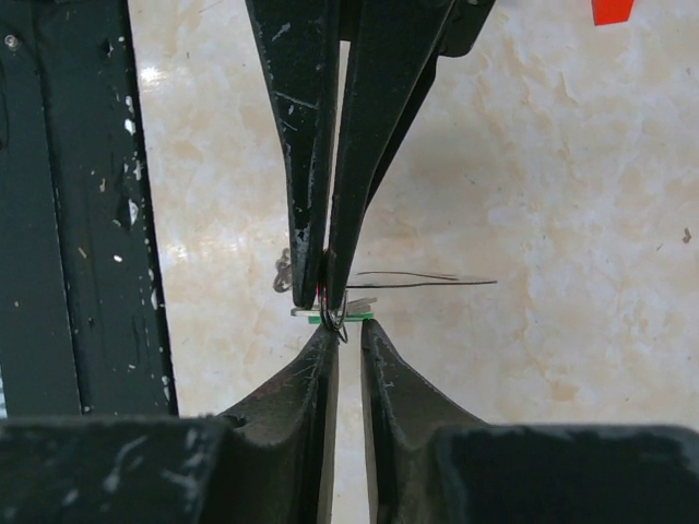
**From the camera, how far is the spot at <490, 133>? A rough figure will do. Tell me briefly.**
34 cm, roughly.

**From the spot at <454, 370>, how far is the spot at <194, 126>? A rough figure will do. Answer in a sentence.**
I'd say 26 cm.

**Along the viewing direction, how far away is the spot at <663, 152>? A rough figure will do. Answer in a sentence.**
It's about 33 cm away.

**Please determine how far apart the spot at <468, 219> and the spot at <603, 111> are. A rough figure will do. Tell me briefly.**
approx 13 cm

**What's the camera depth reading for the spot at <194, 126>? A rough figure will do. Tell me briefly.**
Somewhere near 34 cm.

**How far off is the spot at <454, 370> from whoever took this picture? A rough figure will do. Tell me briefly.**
Approximately 34 cm.

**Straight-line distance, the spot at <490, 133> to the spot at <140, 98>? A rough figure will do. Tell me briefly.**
Best guess: 25 cm.

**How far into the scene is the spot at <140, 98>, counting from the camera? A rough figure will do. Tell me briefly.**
Somewhere near 35 cm.

